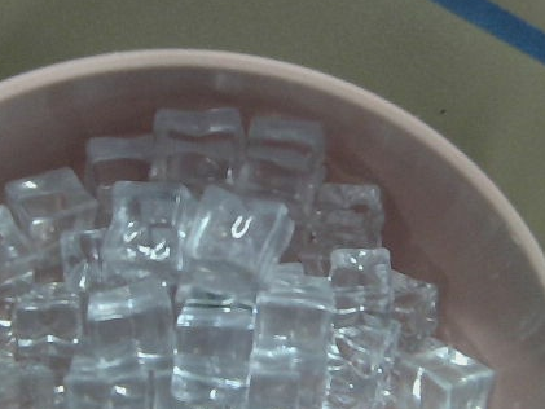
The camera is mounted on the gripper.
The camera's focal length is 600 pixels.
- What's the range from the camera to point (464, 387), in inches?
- The depth is 7.1 in.
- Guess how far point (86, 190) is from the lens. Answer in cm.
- 17.8 cm from the camera.
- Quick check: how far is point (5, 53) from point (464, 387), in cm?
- About 19.0 cm.
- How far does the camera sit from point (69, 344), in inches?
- 6.9 in or so.
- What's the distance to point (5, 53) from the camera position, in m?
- Depth: 0.210 m.
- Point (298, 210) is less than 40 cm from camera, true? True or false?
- true
